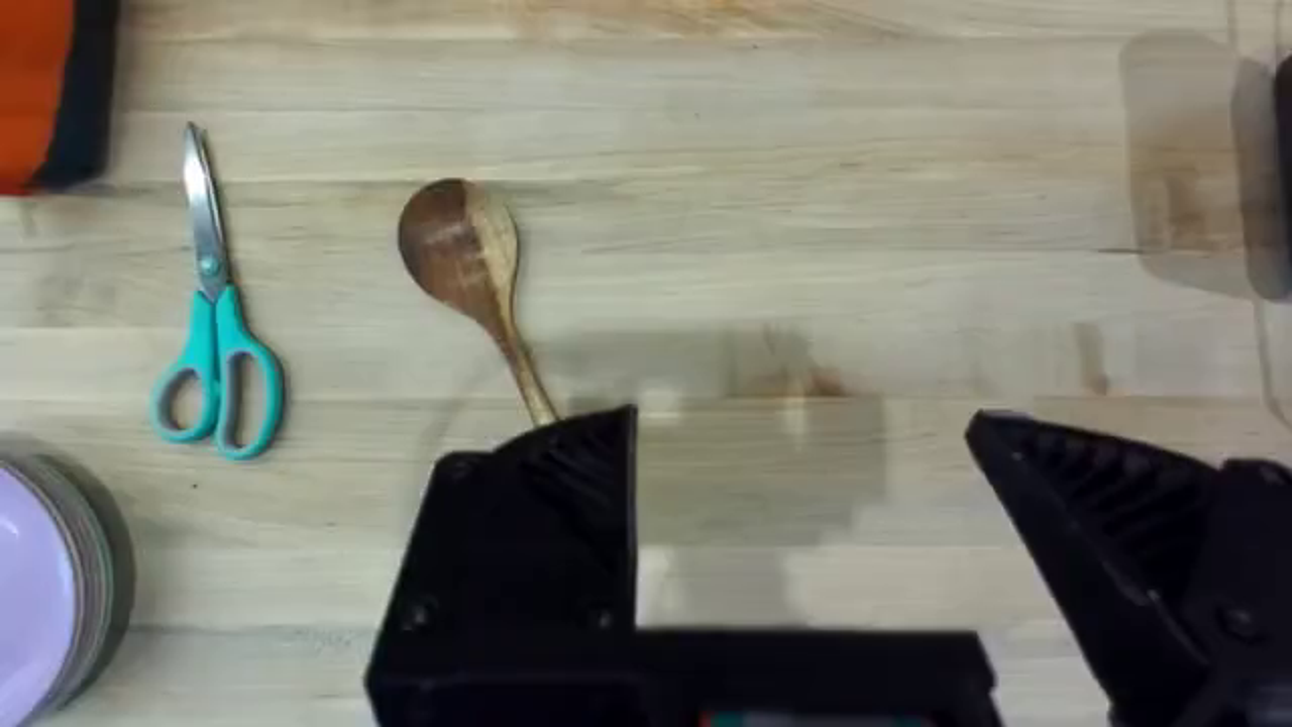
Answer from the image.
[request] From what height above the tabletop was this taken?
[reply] 18.0 inches.
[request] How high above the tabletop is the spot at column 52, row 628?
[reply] 1.6 inches.
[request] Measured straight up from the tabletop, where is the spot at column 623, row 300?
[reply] 0.0 inches.
